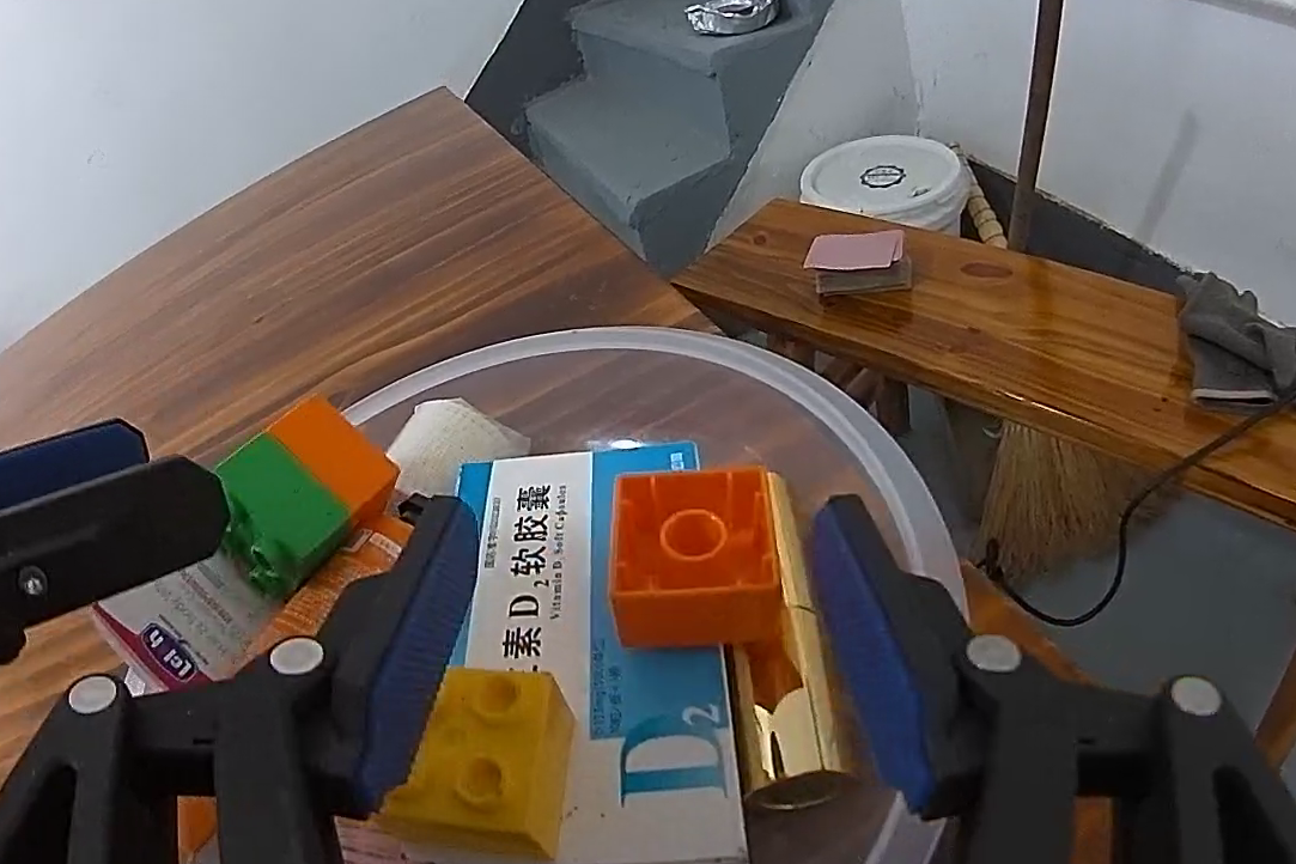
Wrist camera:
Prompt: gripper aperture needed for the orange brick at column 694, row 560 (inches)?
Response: 1.2 in.

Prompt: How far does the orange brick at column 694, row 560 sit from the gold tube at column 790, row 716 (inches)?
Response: 1.4 in.

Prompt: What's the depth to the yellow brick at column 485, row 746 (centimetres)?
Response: 10.6 cm.

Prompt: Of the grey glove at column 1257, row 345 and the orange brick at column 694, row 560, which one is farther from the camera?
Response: The grey glove.

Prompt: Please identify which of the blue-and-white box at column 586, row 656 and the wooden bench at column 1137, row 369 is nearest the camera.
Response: The blue-and-white box.

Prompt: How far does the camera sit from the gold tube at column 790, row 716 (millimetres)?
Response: 124 mm.

